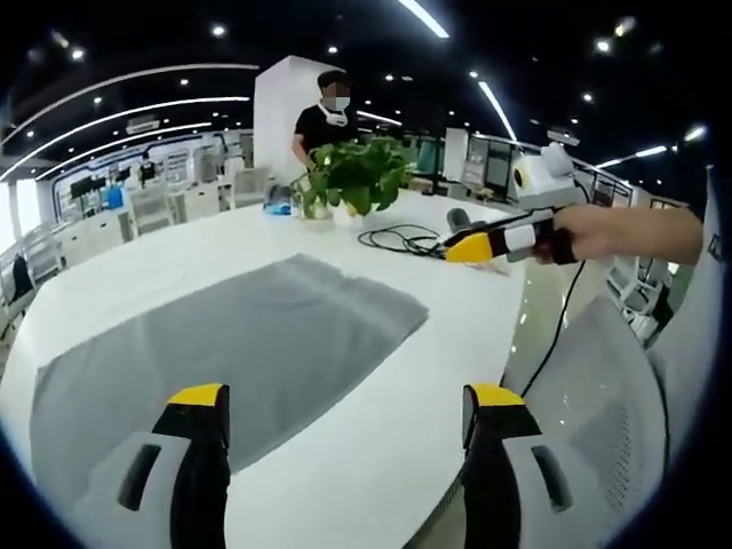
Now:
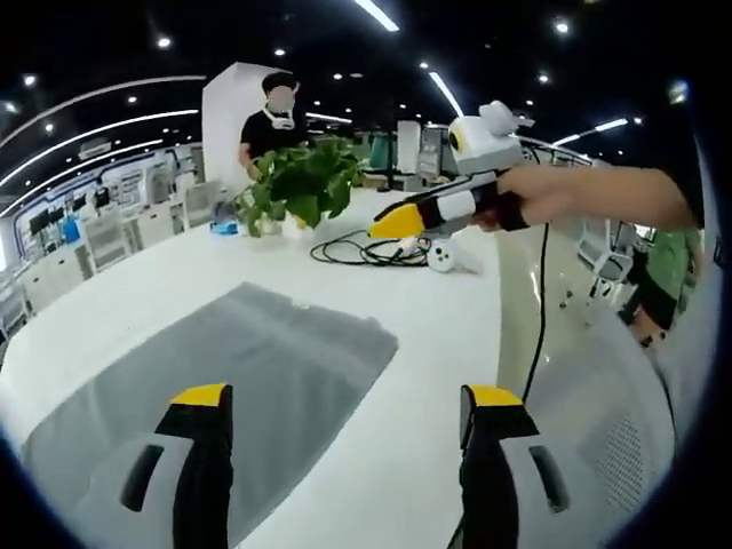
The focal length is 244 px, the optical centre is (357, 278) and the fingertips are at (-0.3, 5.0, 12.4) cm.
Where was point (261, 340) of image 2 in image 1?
[313, 297]
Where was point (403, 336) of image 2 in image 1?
[433, 311]
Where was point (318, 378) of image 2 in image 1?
[359, 329]
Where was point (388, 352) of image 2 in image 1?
[419, 319]
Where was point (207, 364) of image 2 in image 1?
[260, 312]
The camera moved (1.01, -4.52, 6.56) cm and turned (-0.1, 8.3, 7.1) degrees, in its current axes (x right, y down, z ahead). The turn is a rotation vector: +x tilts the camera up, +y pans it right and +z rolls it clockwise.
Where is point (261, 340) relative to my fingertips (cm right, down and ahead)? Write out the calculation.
In image 1: (313, 297)
Lens distortion: too large to triangulate
Estimated depth ≈ 33.2 cm
Right of the camera ≈ -14.3 cm
Down from the camera ≈ 9.2 cm
Offset = (right, down, depth) - fingertips = (-14.3, 9.2, 33.2) - (-0.3, 5.0, 12.4) = (-14.0, 4.2, 20.8) cm
Between the fingers? no
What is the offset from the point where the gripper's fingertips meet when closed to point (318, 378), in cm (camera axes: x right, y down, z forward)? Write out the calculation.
In image 1: (359, 329)
Lens distortion: too large to triangulate
Estimated depth ≈ 27.6 cm
Right of the camera ≈ -4.8 cm
Down from the camera ≈ 12.1 cm
Offset = (right, down, depth) - fingertips = (-4.8, 12.1, 27.6) - (-0.3, 5.0, 12.4) = (-4.5, 7.1, 15.2) cm
Between the fingers? no
